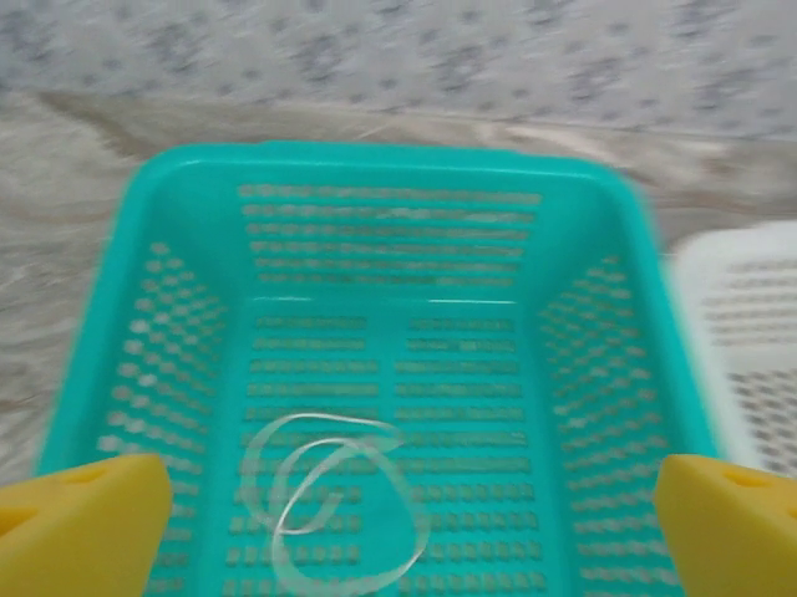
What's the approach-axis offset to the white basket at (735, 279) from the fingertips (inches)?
7.0 inches ahead.
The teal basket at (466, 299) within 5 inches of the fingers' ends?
No
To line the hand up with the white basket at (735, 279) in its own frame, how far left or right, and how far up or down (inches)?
Move the gripper 7.0 inches to the right and 1.3 inches down.
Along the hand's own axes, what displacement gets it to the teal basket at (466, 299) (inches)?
The hand-frame displacement from the fingertips to the teal basket at (466, 299) is 1.5 inches to the right, 2.8 inches down and 9.1 inches forward.
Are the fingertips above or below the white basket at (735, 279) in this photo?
In the photo, the fingertips are below the white basket at (735, 279).
